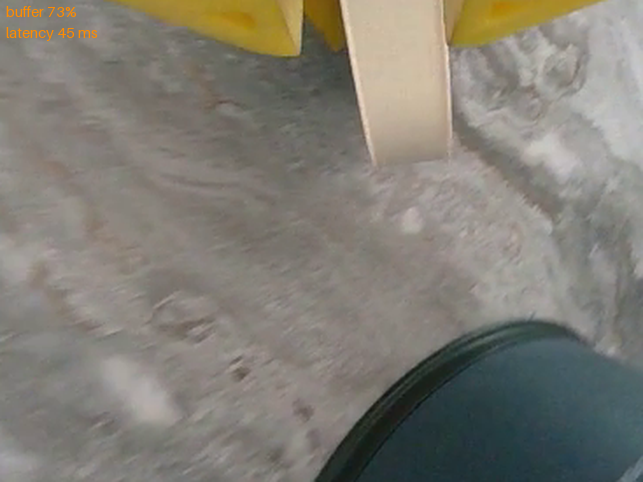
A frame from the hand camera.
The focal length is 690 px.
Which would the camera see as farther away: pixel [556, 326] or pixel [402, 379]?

pixel [556, 326]

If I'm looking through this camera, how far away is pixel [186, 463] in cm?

23.0

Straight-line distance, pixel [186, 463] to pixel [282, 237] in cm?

8.2

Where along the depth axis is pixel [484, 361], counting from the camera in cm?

27.8

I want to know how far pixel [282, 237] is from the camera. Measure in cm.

22.9

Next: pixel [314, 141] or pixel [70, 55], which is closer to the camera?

pixel [70, 55]

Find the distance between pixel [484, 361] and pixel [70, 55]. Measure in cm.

19.0

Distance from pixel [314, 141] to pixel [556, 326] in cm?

16.6

